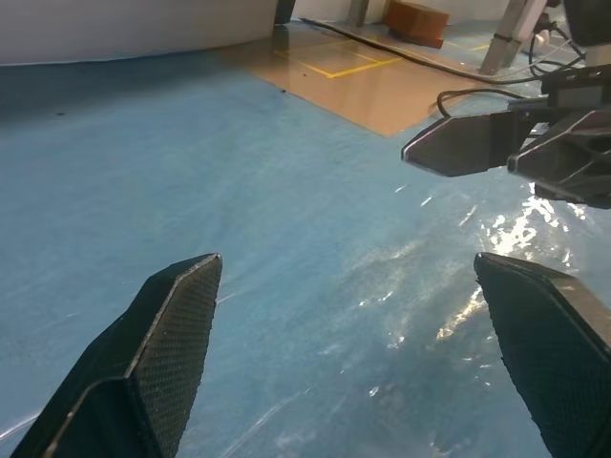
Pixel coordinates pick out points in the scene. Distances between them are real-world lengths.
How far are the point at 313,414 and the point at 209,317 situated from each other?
97 mm

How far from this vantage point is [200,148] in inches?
13.55

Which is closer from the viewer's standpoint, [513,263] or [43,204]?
[513,263]

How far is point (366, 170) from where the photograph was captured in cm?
35.5

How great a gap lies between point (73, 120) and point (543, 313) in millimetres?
407

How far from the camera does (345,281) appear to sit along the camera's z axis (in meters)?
0.237

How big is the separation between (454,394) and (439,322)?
45 millimetres

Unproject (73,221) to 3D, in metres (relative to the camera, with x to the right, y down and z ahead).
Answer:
(-0.154, -0.007, 0.245)

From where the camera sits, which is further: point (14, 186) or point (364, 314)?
point (14, 186)

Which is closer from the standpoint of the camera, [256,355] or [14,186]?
[256,355]

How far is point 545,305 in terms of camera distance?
7.4 cm

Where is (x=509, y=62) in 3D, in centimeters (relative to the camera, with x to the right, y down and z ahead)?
(40.3, -34.2, 74.4)

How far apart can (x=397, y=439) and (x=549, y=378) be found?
0.371ft

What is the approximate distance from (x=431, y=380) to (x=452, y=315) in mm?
51

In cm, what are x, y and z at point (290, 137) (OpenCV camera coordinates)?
(-1.7, -9.8, 38.7)

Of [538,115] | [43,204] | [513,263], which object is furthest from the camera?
[43,204]

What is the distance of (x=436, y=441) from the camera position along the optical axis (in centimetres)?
16.8

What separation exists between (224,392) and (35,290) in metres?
0.120

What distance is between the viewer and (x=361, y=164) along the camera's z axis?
0.363m

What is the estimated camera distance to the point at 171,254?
0.233 metres

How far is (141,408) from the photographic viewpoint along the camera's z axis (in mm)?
61

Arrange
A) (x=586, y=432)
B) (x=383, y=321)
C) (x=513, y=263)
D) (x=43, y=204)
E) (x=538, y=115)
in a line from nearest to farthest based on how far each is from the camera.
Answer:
1. (x=586, y=432)
2. (x=513, y=263)
3. (x=538, y=115)
4. (x=383, y=321)
5. (x=43, y=204)

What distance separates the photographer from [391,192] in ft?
1.086
